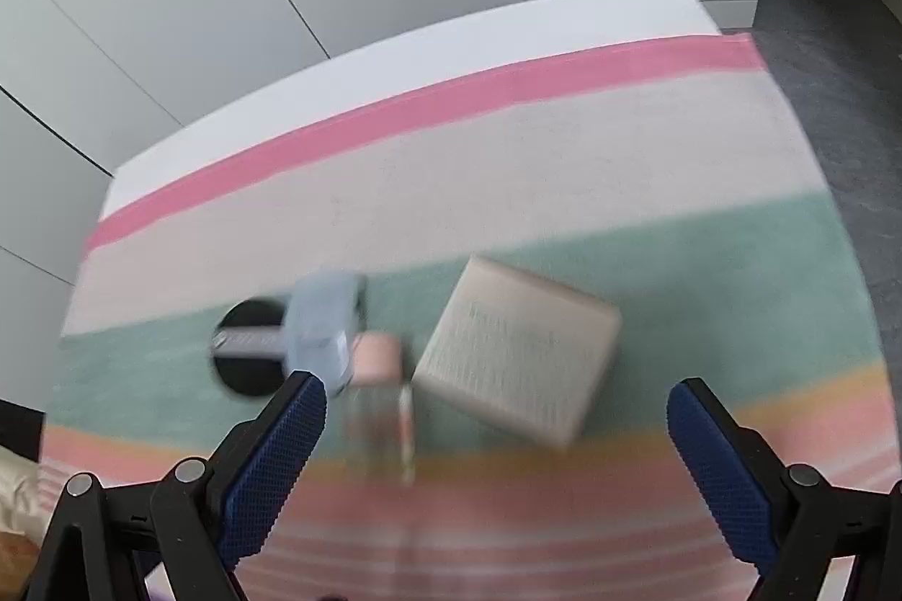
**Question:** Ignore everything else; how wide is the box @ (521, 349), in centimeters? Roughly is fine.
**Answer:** The box @ (521, 349): about 5 centimeters.

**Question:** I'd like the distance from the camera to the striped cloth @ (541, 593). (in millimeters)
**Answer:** I'd say 134 millimeters.

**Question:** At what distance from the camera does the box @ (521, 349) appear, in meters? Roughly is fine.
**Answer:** Looks like 0.12 meters.

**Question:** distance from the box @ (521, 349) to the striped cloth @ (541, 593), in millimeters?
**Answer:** Estimated: 104 millimeters.

